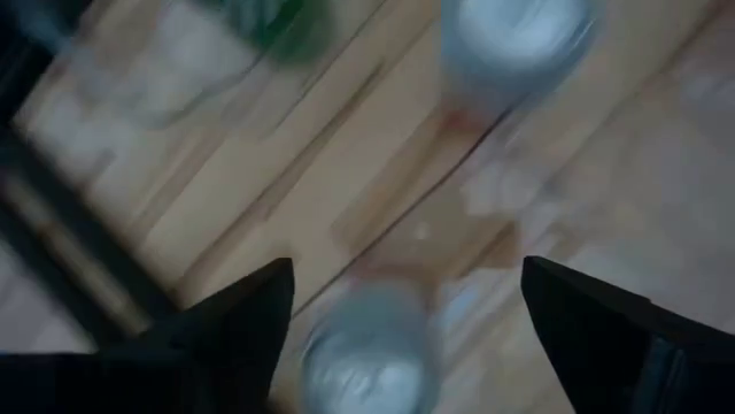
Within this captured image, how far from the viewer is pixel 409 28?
0.272 metres

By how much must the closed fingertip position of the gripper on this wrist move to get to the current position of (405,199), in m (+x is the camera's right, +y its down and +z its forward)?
(0.016, -0.027, 0.164)

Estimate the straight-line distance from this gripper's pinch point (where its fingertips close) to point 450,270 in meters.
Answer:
0.167

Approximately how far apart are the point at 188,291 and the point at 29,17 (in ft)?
0.867

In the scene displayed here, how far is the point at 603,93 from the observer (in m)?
0.249

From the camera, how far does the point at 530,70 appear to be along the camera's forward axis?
0.144 metres

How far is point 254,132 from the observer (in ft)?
0.964

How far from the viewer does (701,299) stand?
240 mm

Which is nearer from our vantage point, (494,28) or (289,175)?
(494,28)

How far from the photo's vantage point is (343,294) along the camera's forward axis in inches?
11.11

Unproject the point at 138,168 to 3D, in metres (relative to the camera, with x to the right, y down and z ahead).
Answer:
(-0.196, -0.035, 0.312)

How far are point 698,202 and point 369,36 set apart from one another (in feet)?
0.824

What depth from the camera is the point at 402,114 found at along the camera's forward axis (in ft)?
0.896

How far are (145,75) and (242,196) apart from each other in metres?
0.136

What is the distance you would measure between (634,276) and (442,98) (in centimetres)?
17.8

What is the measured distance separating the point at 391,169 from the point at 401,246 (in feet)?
0.187

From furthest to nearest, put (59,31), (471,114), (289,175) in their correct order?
(59,31) > (289,175) > (471,114)

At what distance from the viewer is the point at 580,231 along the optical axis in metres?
0.252

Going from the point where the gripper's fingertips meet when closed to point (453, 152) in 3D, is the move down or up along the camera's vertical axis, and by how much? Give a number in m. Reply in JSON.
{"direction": "up", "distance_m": 0.061}

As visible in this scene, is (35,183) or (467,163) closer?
(467,163)

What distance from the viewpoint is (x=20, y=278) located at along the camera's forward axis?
31.2 centimetres

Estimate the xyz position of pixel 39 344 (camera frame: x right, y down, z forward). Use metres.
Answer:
(-0.283, 0.115, 0.315)

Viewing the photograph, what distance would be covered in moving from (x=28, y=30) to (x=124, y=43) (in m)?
0.081

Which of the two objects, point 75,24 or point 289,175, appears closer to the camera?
point 289,175

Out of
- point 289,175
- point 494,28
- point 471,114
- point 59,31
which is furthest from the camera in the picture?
point 59,31

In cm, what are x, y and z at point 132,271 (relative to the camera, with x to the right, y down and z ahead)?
(-19.6, 5.1, 30.4)

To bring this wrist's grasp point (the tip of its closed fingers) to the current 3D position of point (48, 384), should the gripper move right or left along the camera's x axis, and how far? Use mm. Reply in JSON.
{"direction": "left", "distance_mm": 41}
